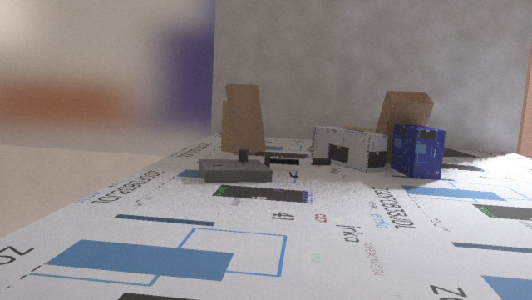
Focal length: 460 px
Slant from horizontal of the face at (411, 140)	90 degrees
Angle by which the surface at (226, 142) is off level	90 degrees
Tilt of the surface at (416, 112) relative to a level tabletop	63 degrees
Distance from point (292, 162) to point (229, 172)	18cm
